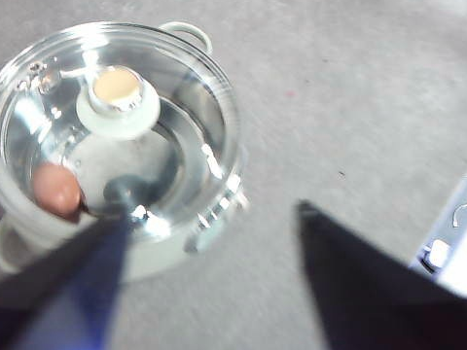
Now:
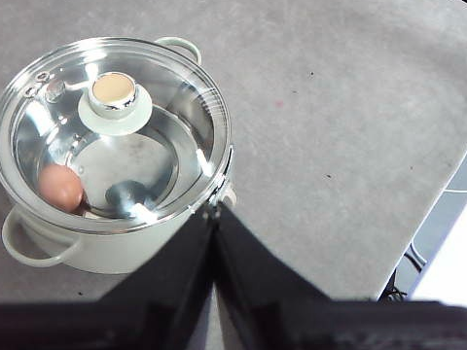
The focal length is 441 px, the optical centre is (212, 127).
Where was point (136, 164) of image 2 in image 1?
[138, 161]
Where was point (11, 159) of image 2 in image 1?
[0, 161]
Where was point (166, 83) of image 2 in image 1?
[172, 72]
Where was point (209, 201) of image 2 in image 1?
[223, 208]
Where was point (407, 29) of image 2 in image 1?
[425, 13]
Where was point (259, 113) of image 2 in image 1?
[268, 104]
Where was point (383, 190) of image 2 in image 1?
[399, 189]
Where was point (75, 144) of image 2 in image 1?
[71, 138]
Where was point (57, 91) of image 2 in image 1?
[52, 82]
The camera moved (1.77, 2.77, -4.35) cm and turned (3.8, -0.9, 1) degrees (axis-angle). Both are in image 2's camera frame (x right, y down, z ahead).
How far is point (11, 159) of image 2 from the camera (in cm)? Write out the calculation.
In image 1: (0, 161)
Lens distortion: small
Corrected for the turn = (0, 161) rotated by (-3.8, 0.9, -1) degrees = (8, 194)
Disparity in y = 194 − 159 = 35 px
Pixels from centre = 194 − 127 = 67 px
Depth = (focal length × move down − pixels from centre × move ahead) ÷ disparity = (441 × 2.77 − 67 × (-4.35)) ÷ 35 = (1221.57 − (-291.45)) ÷ 35 = 1513.02 ÷ 35 = 43.2 cm
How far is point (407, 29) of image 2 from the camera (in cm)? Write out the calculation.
In image 1: (425, 13)
Lens distortion: small
Corrected for the turn = (425, 13) rotated by (-3.8, 0.9, -1) degrees = (429, 39)
Disparity in x = 429 − 407 = 22 px
Pixels from centre = 429 − 212 = 217 px
Depth = (focal length × move right − pixels from centre × move ahead) ÷ disparity = (441 × 1.77 − 217 × (-4.35)) ÷ 22 = (780.57 − (-943.95)) ÷ 22 = 1724.52 ÷ 22 = 78.4 cm
